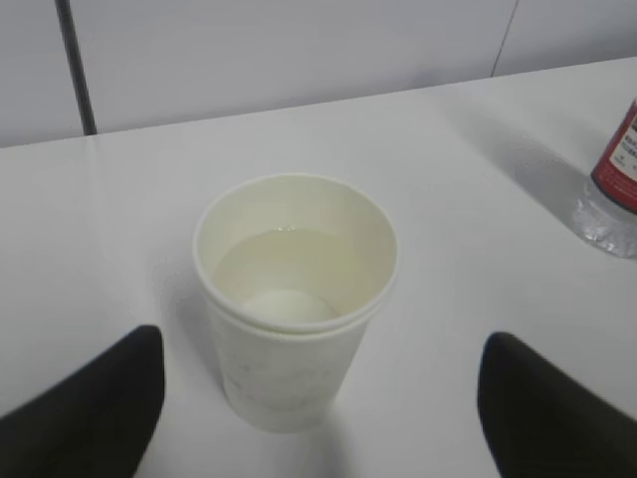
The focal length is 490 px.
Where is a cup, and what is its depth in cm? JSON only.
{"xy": [295, 251], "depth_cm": 21.3}
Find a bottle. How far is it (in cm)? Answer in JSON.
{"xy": [604, 216], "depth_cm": 29.7}
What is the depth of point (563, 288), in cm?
28.0
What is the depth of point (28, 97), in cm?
31.9
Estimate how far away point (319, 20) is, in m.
0.383
